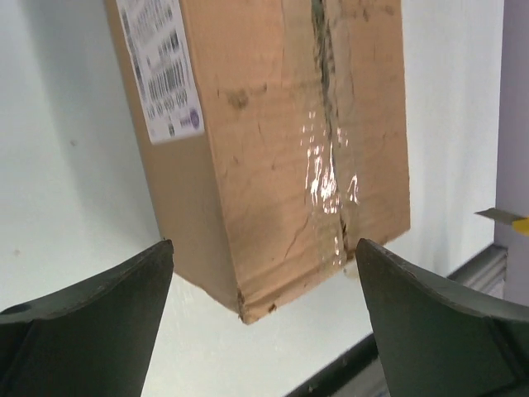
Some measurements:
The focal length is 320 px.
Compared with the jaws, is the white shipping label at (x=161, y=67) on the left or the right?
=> left
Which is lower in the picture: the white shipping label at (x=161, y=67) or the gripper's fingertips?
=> the gripper's fingertips
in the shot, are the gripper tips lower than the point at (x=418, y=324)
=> no
